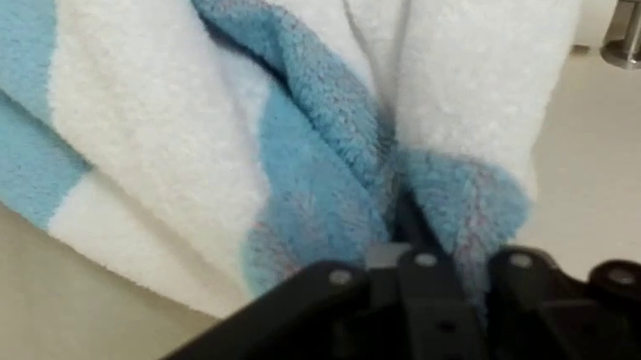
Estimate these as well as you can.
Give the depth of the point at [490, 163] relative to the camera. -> Estimated at 14.2 cm.
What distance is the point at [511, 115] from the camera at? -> Approximately 14.2 cm.
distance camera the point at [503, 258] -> Its depth is about 13.5 cm.
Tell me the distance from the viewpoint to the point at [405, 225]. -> That's 15.1 cm.
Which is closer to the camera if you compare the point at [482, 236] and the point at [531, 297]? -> the point at [531, 297]
